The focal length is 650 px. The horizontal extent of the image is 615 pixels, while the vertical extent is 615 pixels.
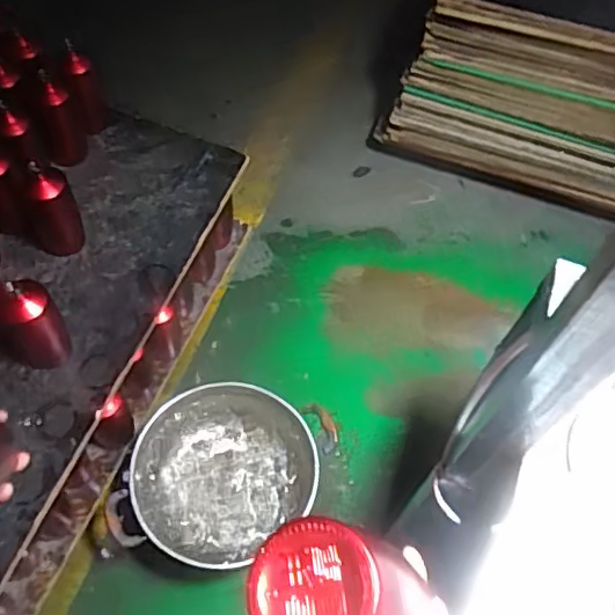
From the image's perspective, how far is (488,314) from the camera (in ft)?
5.431

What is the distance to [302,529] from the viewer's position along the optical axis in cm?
35.3

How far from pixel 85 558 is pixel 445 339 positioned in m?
0.910

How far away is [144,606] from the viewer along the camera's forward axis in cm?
122.9

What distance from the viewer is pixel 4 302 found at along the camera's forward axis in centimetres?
95.6

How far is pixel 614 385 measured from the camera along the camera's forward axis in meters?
0.750

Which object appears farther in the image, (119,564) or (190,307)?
(190,307)

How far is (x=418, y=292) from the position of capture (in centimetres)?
158.5

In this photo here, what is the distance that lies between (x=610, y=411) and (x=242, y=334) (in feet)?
3.098

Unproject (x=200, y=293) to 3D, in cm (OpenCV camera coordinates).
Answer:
(-23.7, -3.1, 143.4)

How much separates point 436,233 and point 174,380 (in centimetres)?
79.5

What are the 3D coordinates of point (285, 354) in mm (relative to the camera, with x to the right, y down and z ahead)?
(-52, 112, 1528)

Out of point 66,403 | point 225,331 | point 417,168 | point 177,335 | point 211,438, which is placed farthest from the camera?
point 417,168

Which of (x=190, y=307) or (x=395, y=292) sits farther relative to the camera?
(x=395, y=292)

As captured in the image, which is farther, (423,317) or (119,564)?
(423,317)

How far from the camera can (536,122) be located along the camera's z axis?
1536 mm

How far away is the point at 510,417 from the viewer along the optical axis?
2.027 ft

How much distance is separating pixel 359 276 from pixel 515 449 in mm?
967

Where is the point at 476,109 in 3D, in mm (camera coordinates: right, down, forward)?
(402, -471, 1539)

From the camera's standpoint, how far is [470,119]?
156.9 centimetres

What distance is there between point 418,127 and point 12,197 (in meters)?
0.982

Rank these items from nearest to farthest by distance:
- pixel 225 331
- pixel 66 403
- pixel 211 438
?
pixel 66 403 < pixel 211 438 < pixel 225 331

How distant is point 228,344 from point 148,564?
51.3 centimetres
